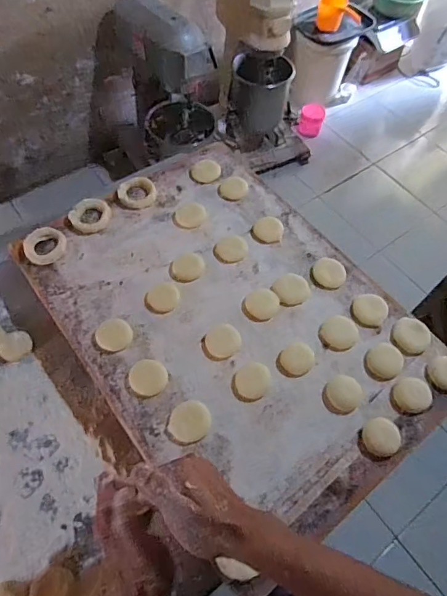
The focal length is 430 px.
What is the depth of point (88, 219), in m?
0.687
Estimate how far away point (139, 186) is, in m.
0.718
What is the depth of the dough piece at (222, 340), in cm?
59.5
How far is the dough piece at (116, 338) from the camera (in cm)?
59.2
